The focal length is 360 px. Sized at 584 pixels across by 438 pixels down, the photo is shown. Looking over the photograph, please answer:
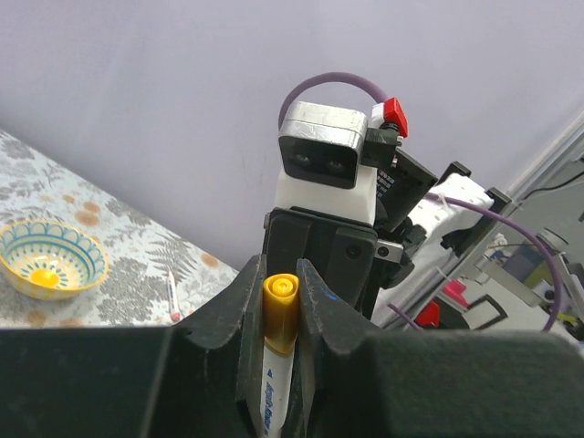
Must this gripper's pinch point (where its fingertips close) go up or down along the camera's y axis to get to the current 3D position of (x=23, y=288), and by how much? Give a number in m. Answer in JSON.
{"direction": "down", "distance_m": 0.056}

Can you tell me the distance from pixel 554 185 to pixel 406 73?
13.52 inches

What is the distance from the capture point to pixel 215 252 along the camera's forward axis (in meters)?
0.797

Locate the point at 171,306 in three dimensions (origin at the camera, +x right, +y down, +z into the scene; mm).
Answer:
(-178, 131, 557)

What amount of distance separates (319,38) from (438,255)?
42.9cm

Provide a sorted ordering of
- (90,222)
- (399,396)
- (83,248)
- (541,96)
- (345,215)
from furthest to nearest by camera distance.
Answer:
(541,96) → (90,222) → (83,248) → (345,215) → (399,396)

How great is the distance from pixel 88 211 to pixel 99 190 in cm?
8.5

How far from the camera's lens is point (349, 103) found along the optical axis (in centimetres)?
67.7

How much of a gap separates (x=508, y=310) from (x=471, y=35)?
183.0 centimetres

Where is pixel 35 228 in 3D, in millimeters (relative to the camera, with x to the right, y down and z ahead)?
(-318, 8, 450)

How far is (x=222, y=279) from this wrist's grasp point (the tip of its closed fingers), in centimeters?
57.9

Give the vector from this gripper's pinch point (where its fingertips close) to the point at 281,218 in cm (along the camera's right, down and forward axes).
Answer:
(0.0, -2.0, 4.0)

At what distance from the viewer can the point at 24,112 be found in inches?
27.69

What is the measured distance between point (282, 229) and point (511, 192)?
2.244 ft

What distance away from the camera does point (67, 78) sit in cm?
67.9

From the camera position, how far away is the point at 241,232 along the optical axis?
0.783 m

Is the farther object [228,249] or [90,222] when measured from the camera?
[228,249]

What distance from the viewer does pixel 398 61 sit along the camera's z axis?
2.124 ft

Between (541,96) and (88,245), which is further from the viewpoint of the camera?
(541,96)

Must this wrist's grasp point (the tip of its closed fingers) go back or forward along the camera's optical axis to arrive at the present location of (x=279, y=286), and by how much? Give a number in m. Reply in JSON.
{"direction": "back", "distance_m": 0.034}

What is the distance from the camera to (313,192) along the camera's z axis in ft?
0.657

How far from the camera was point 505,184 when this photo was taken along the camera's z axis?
72.4 cm

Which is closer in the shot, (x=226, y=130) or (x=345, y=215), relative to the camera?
(x=345, y=215)

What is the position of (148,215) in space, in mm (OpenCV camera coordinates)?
(-294, -14, 770)

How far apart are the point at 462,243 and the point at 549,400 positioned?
0.528m

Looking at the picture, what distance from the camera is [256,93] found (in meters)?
0.682

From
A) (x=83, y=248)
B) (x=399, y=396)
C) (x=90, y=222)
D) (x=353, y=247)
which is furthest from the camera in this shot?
(x=90, y=222)
